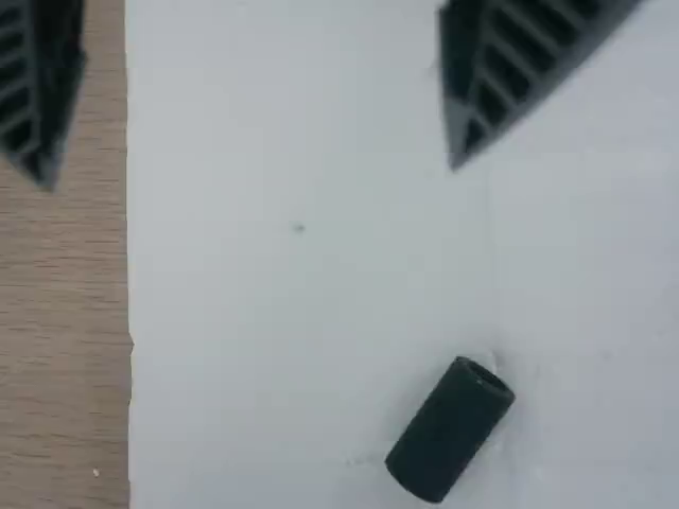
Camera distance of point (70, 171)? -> 24.8 cm
